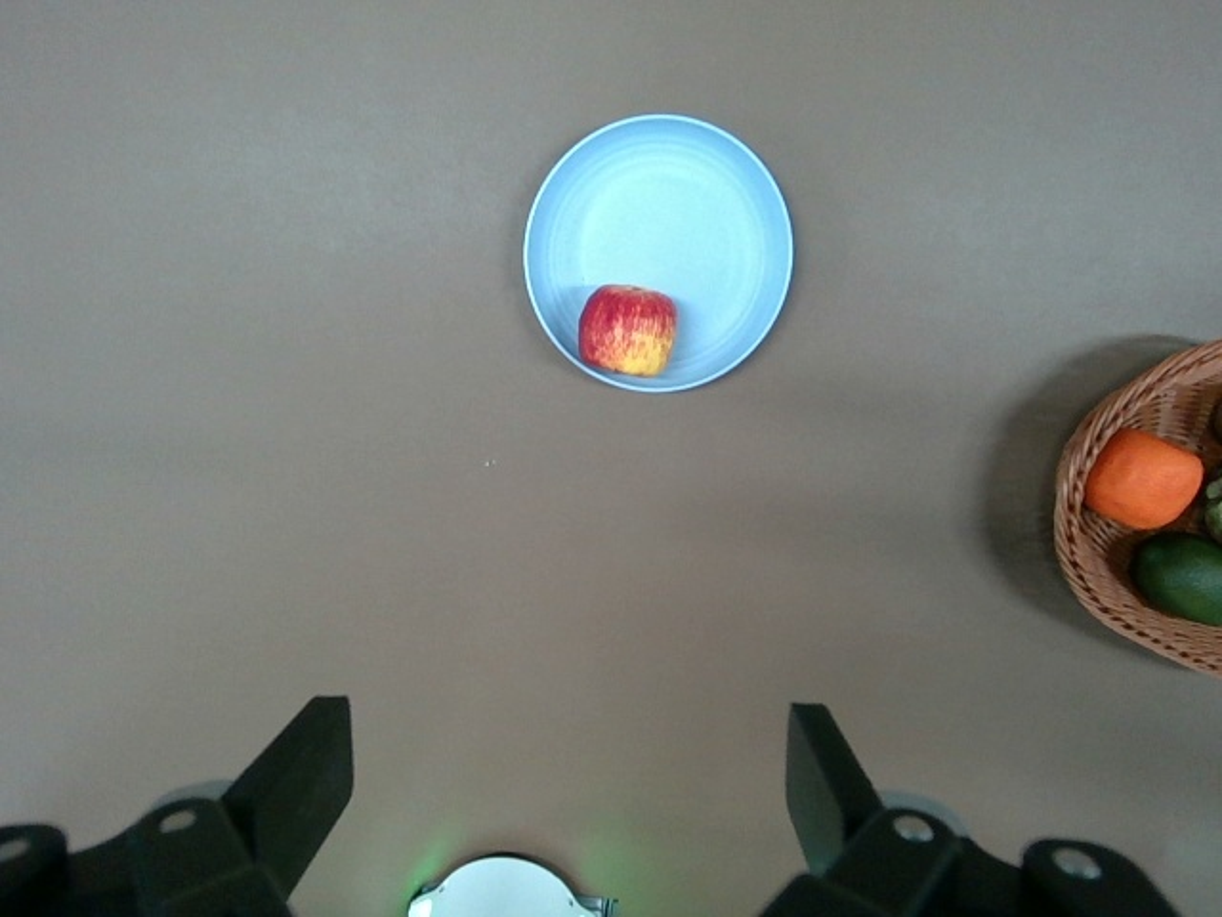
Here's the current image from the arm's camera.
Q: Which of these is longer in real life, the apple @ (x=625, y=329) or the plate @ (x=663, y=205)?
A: The plate.
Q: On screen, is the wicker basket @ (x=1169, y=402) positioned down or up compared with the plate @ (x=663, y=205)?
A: Down.
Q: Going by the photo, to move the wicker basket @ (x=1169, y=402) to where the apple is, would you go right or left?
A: Left.
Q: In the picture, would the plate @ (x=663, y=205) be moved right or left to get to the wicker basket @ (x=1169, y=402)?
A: Right.
